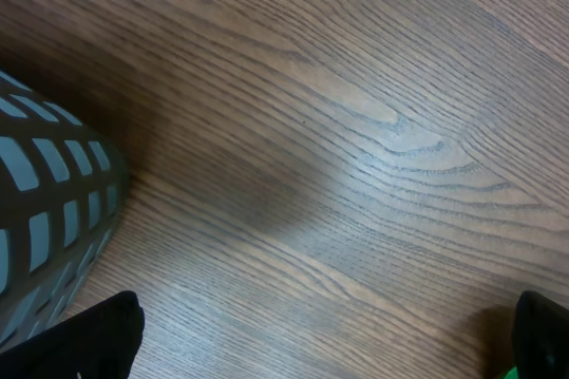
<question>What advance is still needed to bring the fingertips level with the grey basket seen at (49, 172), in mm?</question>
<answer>49 mm from the fingertips.</answer>
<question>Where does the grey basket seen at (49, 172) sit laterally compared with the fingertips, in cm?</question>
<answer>It comes to 10.0 cm to the left.</answer>
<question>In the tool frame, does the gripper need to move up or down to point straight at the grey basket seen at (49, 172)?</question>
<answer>Shift up.</answer>
